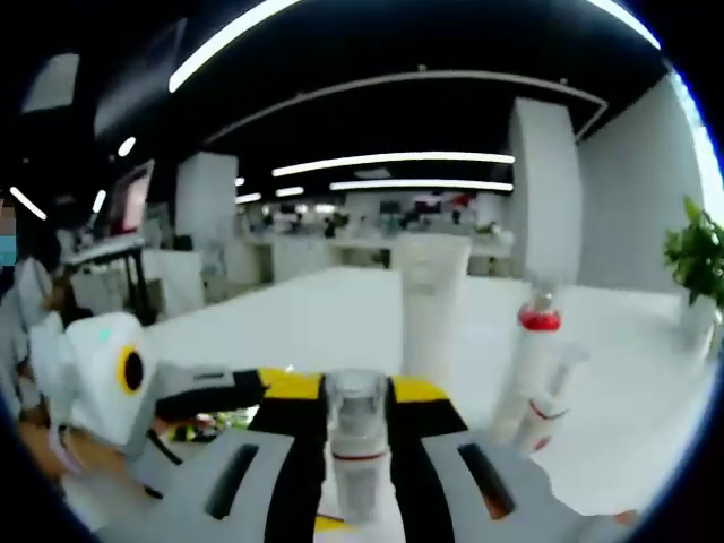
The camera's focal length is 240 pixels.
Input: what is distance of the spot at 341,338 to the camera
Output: 42 cm
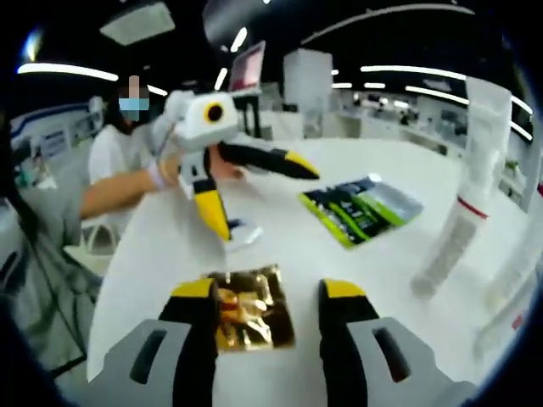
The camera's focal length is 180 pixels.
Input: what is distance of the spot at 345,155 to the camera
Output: 43 cm
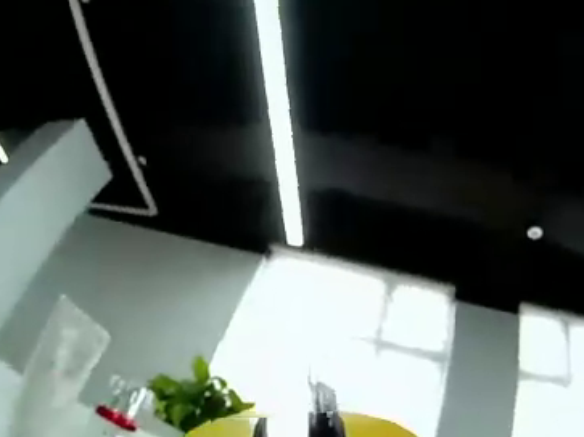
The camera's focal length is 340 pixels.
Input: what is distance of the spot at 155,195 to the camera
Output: 335 cm
